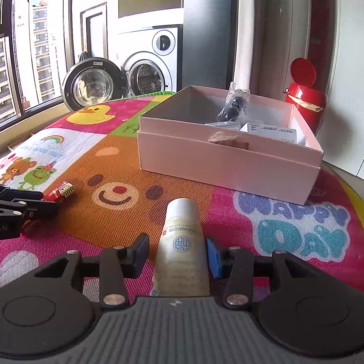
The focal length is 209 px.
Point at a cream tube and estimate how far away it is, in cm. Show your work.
Position in the image: (183, 243)
Endpoints: (158, 247), (205, 247)
Span in the image = 205 − 158 = 47 px
True span ≈ 2.9 cm
Distance = focal length × true span / span in the image = 209 × 2.9 / 47 = 12.9 cm
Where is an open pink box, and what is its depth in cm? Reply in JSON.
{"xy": [224, 165], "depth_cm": 21.1}
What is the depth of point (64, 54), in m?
1.690
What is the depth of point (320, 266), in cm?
14.1
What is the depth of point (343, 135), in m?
1.148
